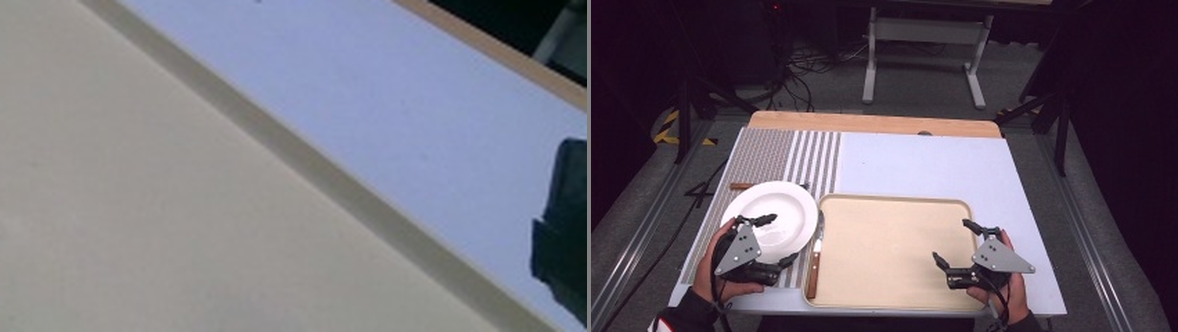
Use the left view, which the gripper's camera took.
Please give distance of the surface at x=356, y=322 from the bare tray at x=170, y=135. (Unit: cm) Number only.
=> 10.8
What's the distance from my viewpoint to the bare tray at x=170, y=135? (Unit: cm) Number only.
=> 26.9
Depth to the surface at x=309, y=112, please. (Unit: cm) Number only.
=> 32.8
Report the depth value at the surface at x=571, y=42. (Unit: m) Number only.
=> 1.699
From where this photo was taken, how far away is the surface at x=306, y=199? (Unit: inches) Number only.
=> 10.6
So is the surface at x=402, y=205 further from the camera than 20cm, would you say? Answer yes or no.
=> Yes.
